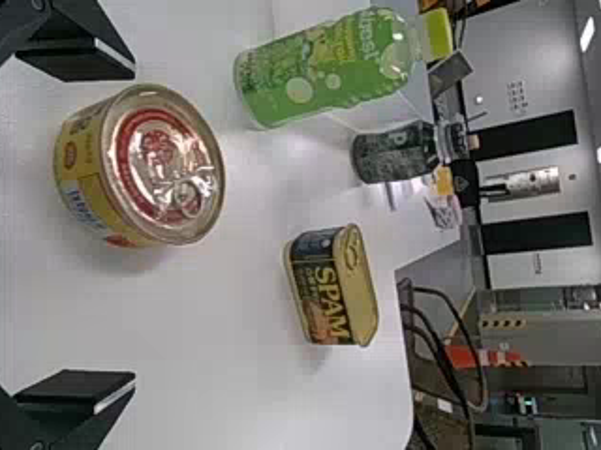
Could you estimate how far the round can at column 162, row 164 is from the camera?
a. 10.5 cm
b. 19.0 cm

b.

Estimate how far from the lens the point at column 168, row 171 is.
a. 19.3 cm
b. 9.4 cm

a.

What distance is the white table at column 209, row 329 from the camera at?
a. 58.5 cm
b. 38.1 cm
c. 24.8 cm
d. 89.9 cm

c.

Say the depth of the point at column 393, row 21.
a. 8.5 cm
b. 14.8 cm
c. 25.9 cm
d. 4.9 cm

c.

